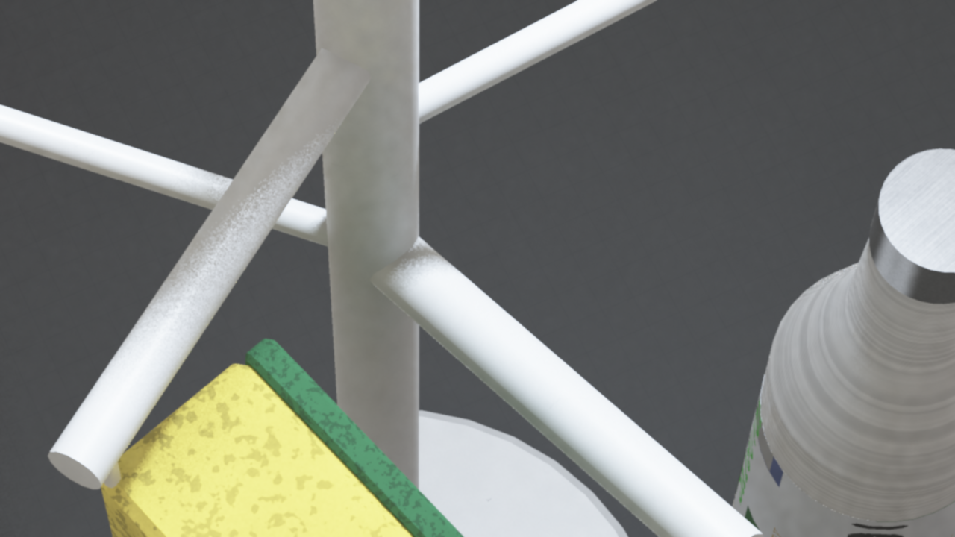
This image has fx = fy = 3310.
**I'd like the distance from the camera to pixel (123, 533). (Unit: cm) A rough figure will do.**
Somewhere near 57 centimetres.

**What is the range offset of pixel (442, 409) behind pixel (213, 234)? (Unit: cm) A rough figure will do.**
40 centimetres behind.

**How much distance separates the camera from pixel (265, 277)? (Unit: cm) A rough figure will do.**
Roughly 97 centimetres from the viewpoint.

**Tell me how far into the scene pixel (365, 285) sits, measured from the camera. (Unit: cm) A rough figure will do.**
The depth is 65 centimetres.

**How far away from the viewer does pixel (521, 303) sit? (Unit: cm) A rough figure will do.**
Pixel (521, 303) sits about 97 centimetres away.

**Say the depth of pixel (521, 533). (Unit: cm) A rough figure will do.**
Its depth is about 92 centimetres.

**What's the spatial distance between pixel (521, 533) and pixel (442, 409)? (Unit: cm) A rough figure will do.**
About 5 centimetres, straight-line.

